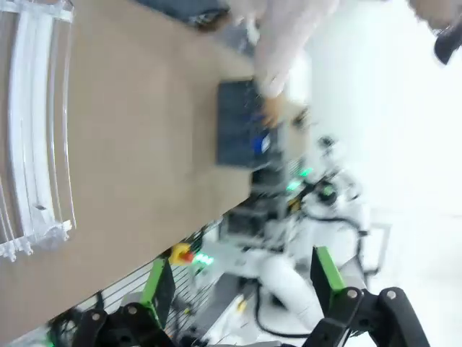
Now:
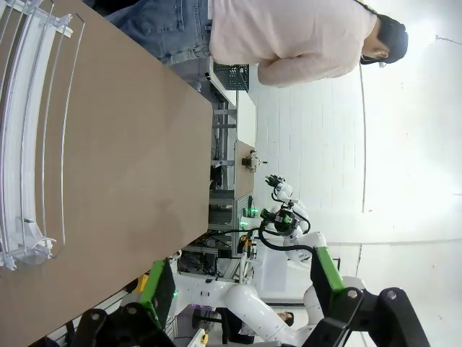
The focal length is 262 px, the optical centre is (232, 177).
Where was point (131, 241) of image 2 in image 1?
[158, 215]
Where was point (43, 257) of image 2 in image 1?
[59, 240]
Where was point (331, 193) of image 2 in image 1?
[384, 158]
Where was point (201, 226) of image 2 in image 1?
[238, 197]
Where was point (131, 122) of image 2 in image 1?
[153, 95]
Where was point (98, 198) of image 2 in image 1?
[119, 176]
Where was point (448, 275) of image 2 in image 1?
out of view
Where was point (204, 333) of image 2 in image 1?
[241, 300]
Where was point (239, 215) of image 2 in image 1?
[288, 178]
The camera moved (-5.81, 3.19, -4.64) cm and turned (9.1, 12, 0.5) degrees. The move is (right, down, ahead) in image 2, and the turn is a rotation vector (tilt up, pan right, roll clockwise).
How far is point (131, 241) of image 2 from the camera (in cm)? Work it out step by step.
Match in image 1: (158, 215)
Lens distortion: too large to triangulate
Depth by eye ≈ 60.0 cm
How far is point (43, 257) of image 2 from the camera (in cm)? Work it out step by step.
Match in image 1: (59, 240)
Lens distortion: too large to triangulate
Depth by eye ≈ 30.3 cm
